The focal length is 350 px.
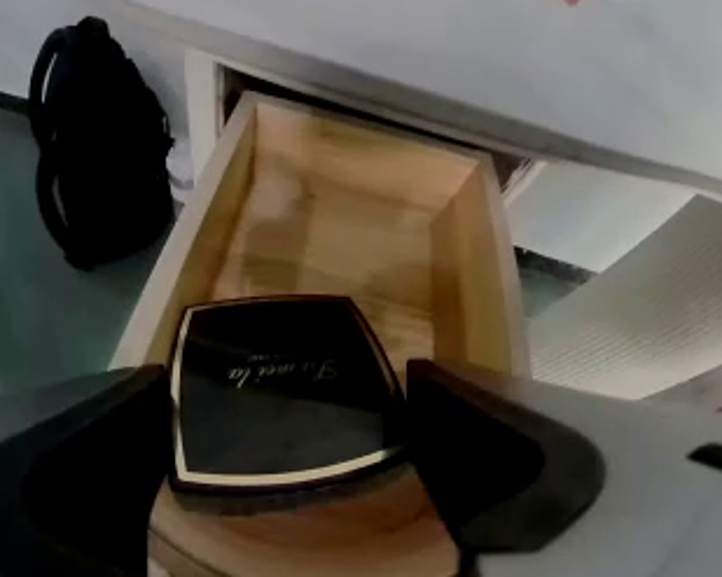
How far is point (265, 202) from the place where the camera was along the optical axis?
0.320m

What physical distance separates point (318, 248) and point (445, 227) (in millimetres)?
121

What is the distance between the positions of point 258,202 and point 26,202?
37.09 inches

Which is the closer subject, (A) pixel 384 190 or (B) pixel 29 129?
(A) pixel 384 190

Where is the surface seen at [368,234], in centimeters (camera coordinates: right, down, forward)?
(0.7, -5.0, 33.7)

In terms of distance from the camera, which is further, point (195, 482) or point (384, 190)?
point (384, 190)

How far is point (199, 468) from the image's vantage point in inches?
3.44

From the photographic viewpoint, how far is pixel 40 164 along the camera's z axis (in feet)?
1.792

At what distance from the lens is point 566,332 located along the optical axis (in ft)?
2.518

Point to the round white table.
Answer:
(391,5)

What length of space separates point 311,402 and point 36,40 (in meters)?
1.209

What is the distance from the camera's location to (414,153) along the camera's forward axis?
0.301 metres

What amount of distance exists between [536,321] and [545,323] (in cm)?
3.9

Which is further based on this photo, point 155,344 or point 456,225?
point 456,225

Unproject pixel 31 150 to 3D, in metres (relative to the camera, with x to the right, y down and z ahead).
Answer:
(-1.047, -0.386, 0.766)

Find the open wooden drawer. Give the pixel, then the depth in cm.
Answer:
(344, 209), 34.2 cm

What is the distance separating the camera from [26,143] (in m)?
0.769

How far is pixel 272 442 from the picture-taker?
0.097 metres

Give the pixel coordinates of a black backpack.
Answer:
(99, 146)

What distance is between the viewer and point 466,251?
28.7 centimetres
